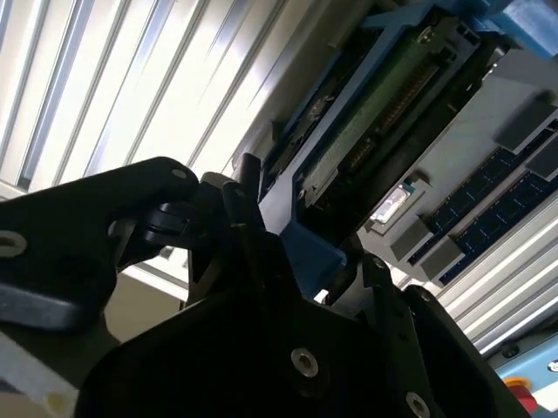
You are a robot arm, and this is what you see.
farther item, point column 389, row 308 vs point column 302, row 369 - Point column 389, row 308
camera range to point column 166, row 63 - 8.8 inches
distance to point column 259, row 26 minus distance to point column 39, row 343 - 6.2 inches
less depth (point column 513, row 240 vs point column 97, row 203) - Point column 97, row 203
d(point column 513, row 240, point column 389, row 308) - 10.5 inches
